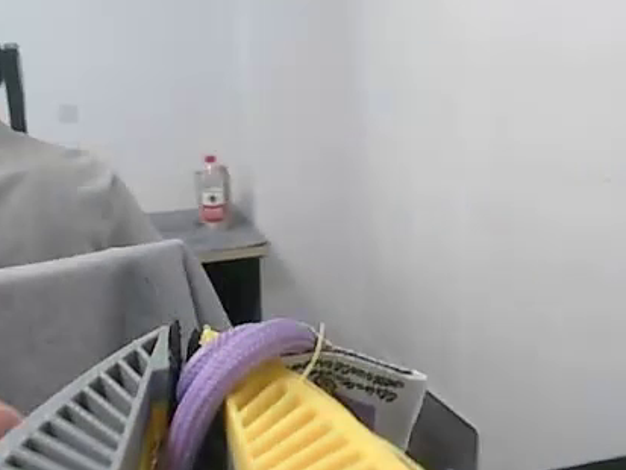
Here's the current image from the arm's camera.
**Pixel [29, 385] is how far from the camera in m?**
0.68 metres

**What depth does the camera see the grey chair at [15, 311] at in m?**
0.67 metres

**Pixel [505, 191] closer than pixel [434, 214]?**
Yep

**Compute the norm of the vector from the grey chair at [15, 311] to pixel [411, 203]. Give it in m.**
1.13 metres

